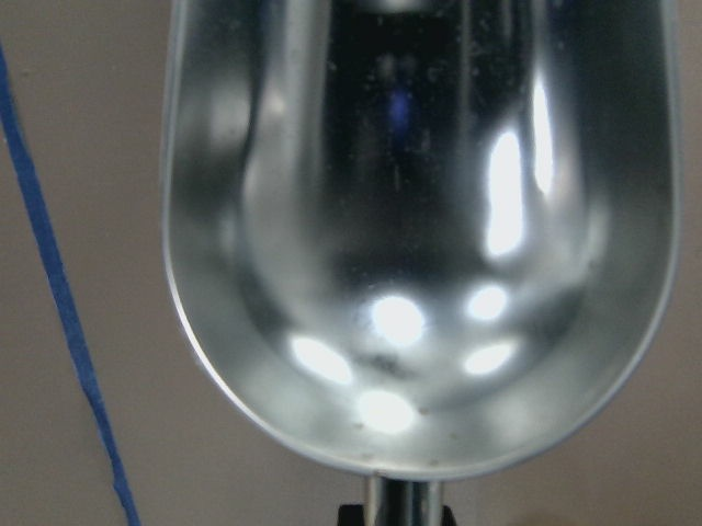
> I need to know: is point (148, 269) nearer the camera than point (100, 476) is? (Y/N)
Y.
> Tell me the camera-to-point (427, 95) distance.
143 mm.
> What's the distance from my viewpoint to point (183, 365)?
262 mm.
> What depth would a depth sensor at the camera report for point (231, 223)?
147 mm.
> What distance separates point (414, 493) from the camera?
116 mm.
